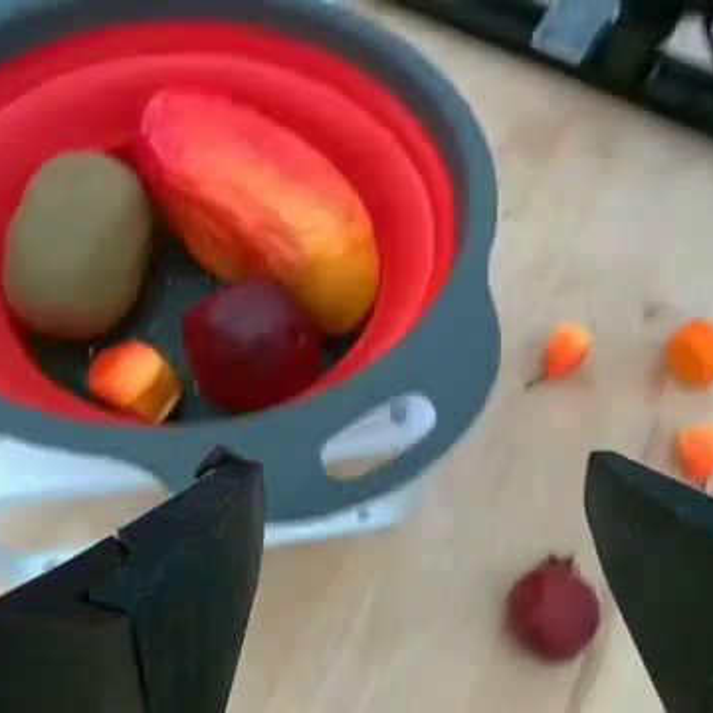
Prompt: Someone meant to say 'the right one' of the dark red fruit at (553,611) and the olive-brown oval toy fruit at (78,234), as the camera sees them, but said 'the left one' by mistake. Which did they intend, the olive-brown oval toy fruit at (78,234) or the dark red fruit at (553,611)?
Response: the dark red fruit

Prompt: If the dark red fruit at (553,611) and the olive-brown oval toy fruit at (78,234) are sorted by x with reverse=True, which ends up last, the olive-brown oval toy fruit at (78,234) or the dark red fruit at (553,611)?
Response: the olive-brown oval toy fruit

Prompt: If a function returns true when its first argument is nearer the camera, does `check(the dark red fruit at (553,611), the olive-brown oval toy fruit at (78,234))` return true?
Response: no

